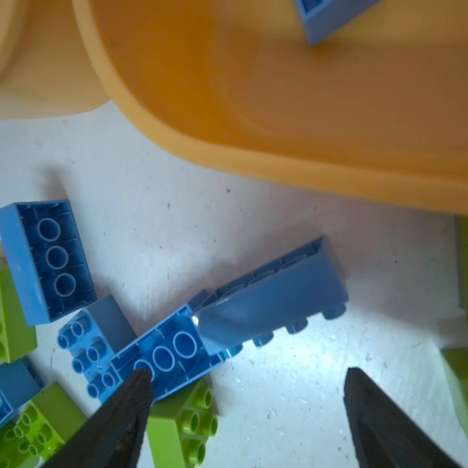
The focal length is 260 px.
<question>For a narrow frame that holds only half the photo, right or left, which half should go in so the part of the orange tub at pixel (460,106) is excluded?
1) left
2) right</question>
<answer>1</answer>
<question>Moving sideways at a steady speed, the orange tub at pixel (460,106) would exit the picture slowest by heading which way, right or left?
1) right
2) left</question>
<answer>2</answer>
